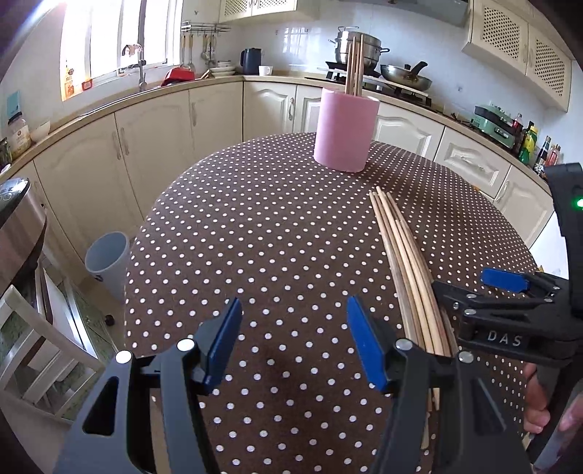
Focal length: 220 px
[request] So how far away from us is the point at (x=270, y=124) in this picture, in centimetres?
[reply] About 131.9cm from the camera.
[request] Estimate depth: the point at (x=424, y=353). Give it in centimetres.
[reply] Close to 6.7cm.
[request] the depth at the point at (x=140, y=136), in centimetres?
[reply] Roughly 80.8cm from the viewpoint.
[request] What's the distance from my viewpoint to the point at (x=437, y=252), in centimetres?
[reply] Somewhere near 20.5cm.
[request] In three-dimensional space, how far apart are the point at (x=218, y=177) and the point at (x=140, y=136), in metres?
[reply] 0.947m or so.
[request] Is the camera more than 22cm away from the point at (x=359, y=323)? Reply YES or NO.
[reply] NO
